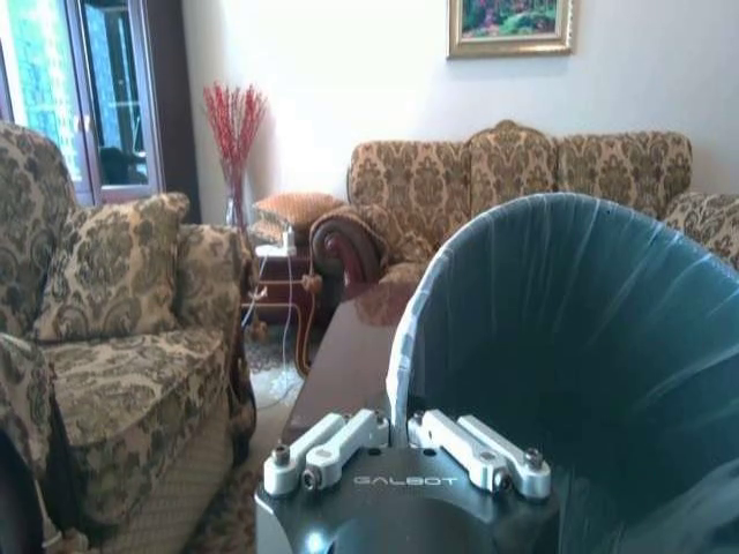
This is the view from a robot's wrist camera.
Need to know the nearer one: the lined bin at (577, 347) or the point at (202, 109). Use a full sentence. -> Of the lined bin at (577, 347) and the point at (202, 109), the one in front from the camera's view is the lined bin at (577, 347).
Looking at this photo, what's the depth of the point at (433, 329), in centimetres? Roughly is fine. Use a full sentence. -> The camera is separated from the point at (433, 329) by 22 centimetres.
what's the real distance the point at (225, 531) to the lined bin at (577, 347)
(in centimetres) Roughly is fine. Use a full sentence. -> The real-world distance between the point at (225, 531) and the lined bin at (577, 347) is approximately 121 centimetres.
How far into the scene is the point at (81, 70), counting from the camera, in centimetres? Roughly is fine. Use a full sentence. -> In camera coordinates, the point at (81, 70) has a depth of 224 centimetres.
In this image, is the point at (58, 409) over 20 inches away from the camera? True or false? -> True
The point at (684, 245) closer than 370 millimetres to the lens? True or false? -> True
